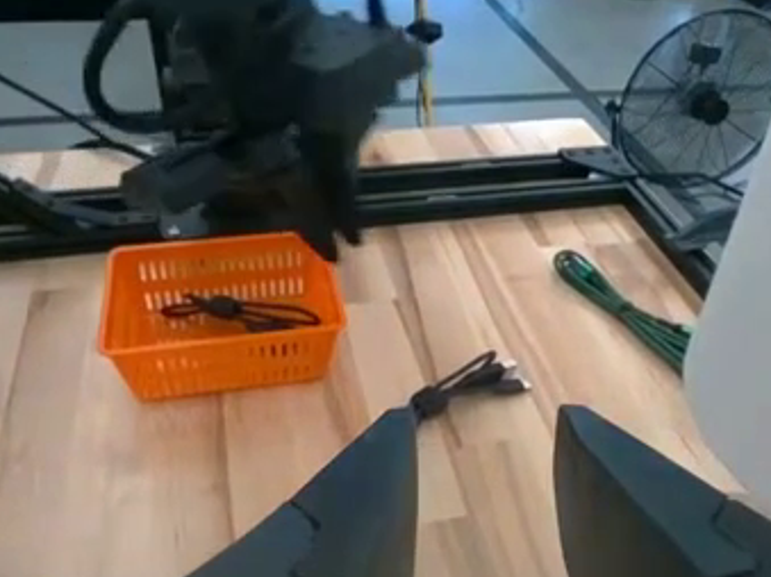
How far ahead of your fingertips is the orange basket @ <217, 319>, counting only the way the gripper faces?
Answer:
approx. 15.4in
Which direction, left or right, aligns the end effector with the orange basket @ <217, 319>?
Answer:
left
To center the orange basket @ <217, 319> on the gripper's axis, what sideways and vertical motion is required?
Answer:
left 6.1in, then down 5.2in
